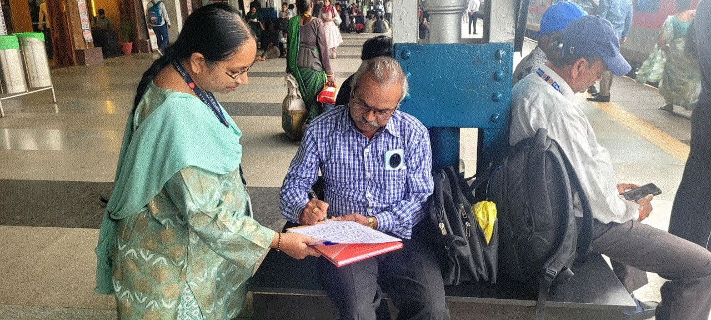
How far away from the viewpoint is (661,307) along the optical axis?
6.59 feet

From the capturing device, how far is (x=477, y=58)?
203 cm

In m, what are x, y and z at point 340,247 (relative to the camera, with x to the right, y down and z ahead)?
(-0.05, 0.27, 1.64)

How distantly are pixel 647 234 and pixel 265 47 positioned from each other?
12816 millimetres

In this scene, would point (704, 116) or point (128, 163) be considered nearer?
point (128, 163)

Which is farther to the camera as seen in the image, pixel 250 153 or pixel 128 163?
pixel 250 153

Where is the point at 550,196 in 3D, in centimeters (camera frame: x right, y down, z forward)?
(66, 13, 177)

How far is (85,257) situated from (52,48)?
1256 cm

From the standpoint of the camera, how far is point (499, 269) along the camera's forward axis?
1943mm

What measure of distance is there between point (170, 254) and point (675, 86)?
19.2 feet

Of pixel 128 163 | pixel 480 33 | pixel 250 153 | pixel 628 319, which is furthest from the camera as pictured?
pixel 480 33

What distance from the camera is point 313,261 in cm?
207

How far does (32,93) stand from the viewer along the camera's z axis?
8109 millimetres

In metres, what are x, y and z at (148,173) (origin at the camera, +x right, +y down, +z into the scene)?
(-0.54, 0.04, 1.36)

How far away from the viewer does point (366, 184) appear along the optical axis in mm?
1999

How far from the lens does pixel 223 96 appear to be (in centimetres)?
770

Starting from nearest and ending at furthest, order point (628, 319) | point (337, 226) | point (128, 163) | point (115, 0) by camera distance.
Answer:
point (128, 163) < point (337, 226) < point (628, 319) < point (115, 0)

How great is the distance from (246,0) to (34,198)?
49.9 feet

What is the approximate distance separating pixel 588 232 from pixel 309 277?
1.02 meters

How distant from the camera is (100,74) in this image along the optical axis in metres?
10.5

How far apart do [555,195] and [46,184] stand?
369cm

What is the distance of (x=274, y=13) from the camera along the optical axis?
15.0m

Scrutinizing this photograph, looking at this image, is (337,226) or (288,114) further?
(288,114)
